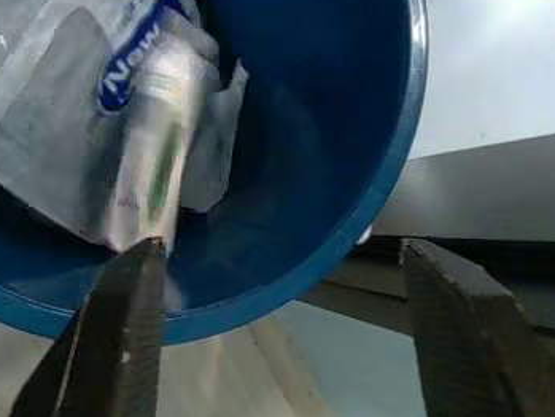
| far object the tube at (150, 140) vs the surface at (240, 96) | The surface at (240, 96) |
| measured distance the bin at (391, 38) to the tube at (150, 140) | 154 mm |
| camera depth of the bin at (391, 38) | 350 mm |
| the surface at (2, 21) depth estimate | 312 mm |
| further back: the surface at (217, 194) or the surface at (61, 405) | The surface at (217, 194) |
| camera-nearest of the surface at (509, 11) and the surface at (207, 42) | The surface at (207, 42) |
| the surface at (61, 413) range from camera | 71 mm |
